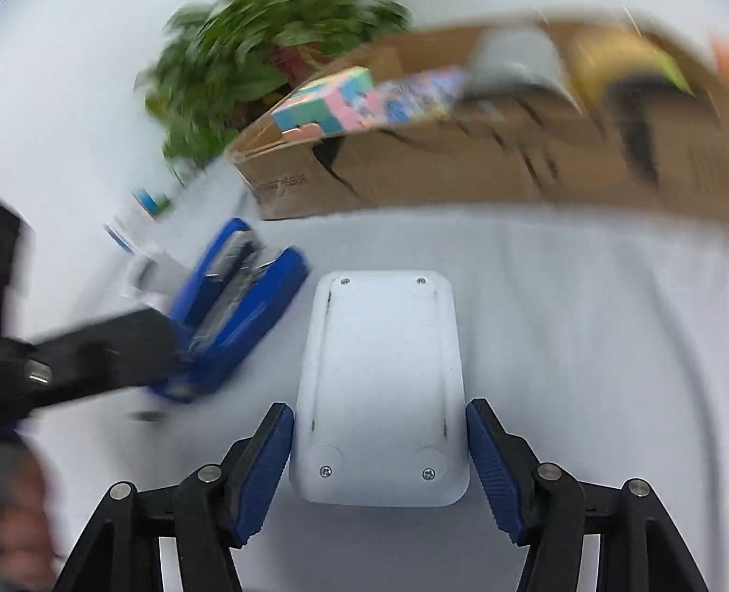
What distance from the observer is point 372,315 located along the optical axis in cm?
13.4

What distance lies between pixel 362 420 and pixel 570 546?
0.079 m

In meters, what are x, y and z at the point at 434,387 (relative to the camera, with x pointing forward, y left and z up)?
(0.113, -0.025, -0.032)

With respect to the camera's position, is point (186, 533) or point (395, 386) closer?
point (186, 533)

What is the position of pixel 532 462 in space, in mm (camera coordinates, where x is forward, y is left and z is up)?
(71, -44, -44)

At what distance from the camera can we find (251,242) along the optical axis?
0.250 metres

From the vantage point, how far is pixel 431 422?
0.343 ft

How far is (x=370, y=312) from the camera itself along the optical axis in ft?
0.442

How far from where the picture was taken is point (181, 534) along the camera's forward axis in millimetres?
48

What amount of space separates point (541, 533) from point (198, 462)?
0.610 feet

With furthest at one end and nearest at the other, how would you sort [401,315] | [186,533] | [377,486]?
1. [401,315]
2. [377,486]
3. [186,533]

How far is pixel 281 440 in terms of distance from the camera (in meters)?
0.099

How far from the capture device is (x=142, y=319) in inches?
5.06

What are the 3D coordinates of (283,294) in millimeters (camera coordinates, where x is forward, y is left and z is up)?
(207, 52, 1)

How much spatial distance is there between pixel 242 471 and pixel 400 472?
51 mm

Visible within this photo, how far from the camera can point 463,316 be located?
0.502 ft

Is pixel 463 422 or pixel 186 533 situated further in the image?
pixel 463 422

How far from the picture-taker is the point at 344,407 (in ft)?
0.365

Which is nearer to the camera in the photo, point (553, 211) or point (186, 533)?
point (186, 533)

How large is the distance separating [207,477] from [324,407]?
0.052 metres

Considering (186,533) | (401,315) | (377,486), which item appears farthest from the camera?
(401,315)

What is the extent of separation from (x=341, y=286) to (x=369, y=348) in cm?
3.4

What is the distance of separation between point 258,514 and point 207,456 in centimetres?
12.2
